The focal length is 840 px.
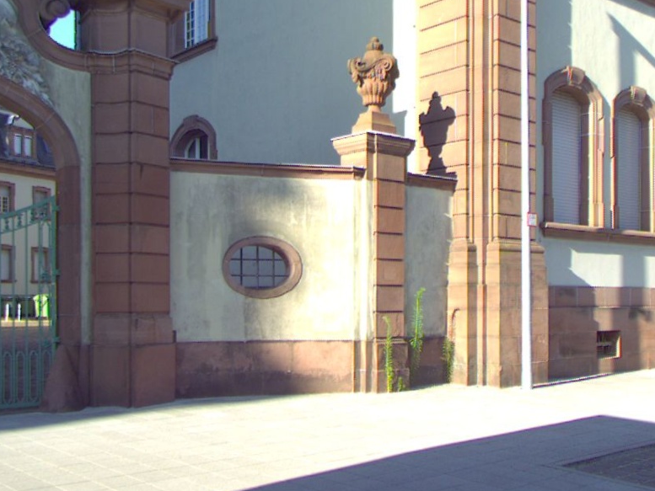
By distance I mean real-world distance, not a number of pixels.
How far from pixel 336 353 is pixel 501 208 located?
343 centimetres

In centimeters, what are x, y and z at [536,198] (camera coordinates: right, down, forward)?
(321, -69, 1330)

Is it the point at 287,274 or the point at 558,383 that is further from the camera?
the point at 558,383

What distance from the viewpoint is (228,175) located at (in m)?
11.0

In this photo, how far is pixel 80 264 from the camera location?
9.97 meters

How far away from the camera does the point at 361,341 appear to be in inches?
452

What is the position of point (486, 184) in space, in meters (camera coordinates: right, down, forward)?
(2.34, -0.85, 12.71)

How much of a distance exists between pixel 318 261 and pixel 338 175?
117cm

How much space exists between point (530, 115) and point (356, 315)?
3.91 meters

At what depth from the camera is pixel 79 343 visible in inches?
391

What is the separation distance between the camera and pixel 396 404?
400 inches

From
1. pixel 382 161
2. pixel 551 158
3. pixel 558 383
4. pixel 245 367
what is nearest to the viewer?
pixel 245 367

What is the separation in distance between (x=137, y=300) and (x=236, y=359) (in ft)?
5.37

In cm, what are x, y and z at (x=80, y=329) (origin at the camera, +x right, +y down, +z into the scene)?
(-301, 98, 992)

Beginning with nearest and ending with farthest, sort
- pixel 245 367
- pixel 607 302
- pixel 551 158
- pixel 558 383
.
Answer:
pixel 245 367 → pixel 558 383 → pixel 551 158 → pixel 607 302

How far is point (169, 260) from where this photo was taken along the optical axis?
10456mm

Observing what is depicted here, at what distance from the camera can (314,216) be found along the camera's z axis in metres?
11.4

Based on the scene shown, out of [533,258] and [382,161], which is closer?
[382,161]

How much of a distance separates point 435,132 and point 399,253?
7.79 ft

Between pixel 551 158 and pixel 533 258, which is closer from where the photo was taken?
pixel 533 258

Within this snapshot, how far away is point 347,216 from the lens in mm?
11539

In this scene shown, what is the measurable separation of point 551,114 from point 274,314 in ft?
19.4

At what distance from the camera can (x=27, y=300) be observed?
9710 mm
